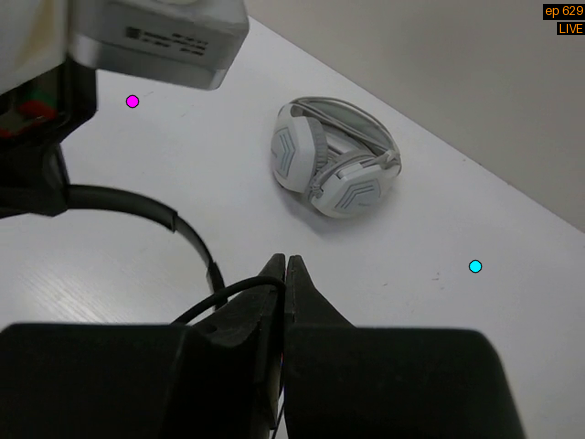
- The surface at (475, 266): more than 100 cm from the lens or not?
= no
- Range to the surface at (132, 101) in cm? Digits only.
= 51.7
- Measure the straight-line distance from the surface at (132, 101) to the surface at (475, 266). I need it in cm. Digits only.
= 55.6
